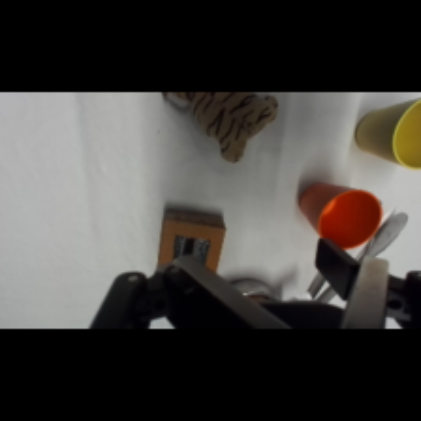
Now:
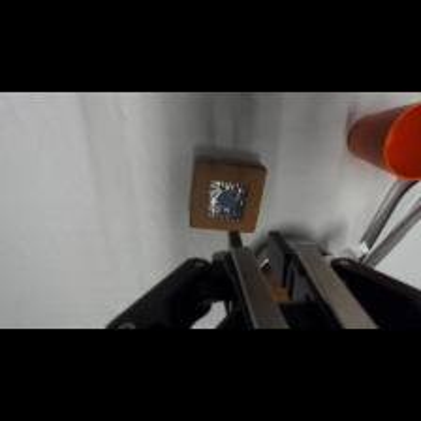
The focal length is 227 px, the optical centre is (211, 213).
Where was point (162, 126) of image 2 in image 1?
[136, 183]
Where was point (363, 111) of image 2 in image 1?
[314, 179]
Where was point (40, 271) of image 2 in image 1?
[13, 302]
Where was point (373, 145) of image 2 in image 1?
[312, 217]
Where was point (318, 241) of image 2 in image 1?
[274, 285]
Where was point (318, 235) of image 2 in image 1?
[274, 280]
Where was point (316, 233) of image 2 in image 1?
[272, 278]
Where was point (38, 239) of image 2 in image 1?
[13, 273]
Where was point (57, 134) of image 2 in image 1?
[38, 183]
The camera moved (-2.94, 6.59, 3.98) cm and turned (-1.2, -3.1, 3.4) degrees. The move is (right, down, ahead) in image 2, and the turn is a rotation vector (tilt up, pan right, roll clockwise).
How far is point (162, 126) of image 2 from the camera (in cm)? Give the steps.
Match in image 1: (136, 183)
Lens distortion: small
Corrected for the turn = (136, 183) rotated by (1.2, 3.1, -3.4) degrees = (147, 183)
Shift in y = 183 - 126 = 57 px
Pixels from centre = 183 - 213 = -30 px
Depth = (focal length · move down - pixels from centre · move ahead) / shift = (227 · 6.59 - (-30) · 3.98) / 57 = (1495.93 - (-119.4)) / 57 = 1615.33 / 57 = 28.3 cm
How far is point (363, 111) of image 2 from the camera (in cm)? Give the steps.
Match in image 1: (314, 179)
Lens distortion: small
Corrected for the turn = (314, 179) rotated by (1.2, 3.1, -3.4) degrees = (327, 167)
Shift in y = 167 - 111 = 56 px
Pixels from centre = 167 - 213 = -46 px
Depth = (focal length · move down - pixels from centre · move ahead) / shift = (227 · 6.59 - (-46) · 3.98) / 56 = (1495.93 - (-183.08)) / 56 = 1679.01 / 56 = 30.0 cm
